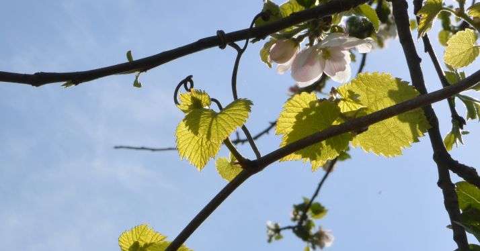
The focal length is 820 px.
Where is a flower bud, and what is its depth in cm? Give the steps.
Pixel: (283, 51)
Opposite edges: (270, 58), (298, 43)
Apparent size = sqrt((298 - 270)^2 + (58 - 43)^2) = 32 px
Physical size: about 1.9 cm
Distance = focal length * physical size / apparent size = 820 * 1.9 / 32 = 48.7 cm
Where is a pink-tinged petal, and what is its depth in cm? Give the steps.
Pixel: (307, 66)
Opposite edges: (299, 81), (314, 49)
Apparent size = sqrt((314 - 299)^2 + (81 - 49)^2) = 35 px
Physical size: about 2.2 cm
Distance = focal length * physical size / apparent size = 820 * 2.2 / 35 = 51.5 cm
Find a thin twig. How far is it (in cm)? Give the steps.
Pixel: (316, 191)
Opposite edges: (298, 225), (335, 158)
Apparent size = sqrt((335 - 298)^2 + (225 - 158)^2) = 77 px
Physical size: about 8.2 cm
Distance = focal length * physical size / apparent size = 820 * 8.2 / 77 = 87.3 cm
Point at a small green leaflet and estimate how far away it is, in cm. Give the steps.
Pixel: (380, 100)
Opposite edges: (362, 73), (405, 147)
Apparent size = sqrt((405 - 362)^2 + (147 - 73)^2) = 86 px
Physical size: about 4.9 cm
Distance = focal length * physical size / apparent size = 820 * 4.9 / 86 = 46.7 cm
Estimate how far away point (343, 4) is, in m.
0.459
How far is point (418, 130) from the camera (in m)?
0.473
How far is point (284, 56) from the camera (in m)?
0.504
